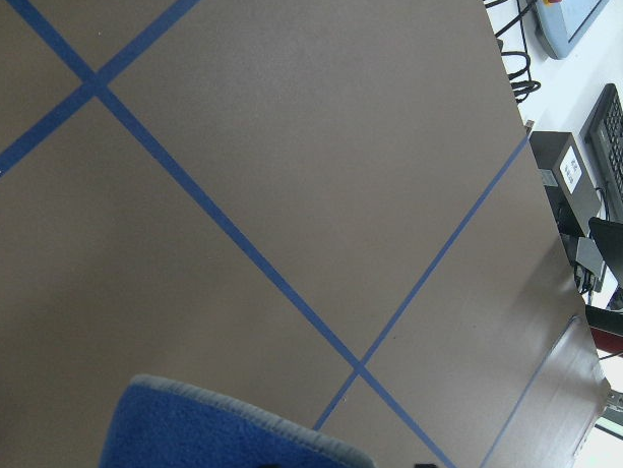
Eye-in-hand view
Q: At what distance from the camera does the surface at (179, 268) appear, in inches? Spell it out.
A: Fifteen inches.
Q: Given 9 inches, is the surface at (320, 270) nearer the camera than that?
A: No.
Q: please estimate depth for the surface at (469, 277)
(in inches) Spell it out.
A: Twenty-five inches.
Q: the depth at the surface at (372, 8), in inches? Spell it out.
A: Eighteen inches.
